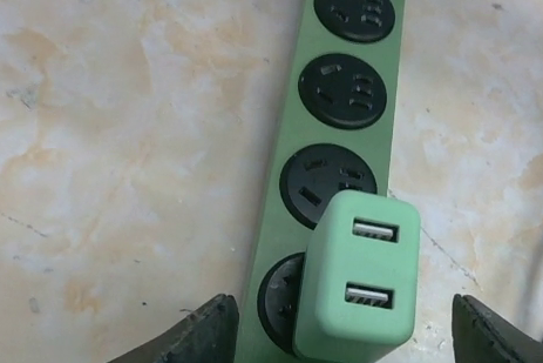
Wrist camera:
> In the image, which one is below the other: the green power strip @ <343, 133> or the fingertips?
In the image, the fingertips are below the green power strip @ <343, 133>.
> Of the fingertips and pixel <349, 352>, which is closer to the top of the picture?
The fingertips are nearer the top of the picture than pixel <349, 352>.
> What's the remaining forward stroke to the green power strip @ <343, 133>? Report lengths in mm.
About 79 mm, forward only.
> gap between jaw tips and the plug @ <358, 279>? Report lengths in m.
Around 0.025 m to the plug @ <358, 279>.
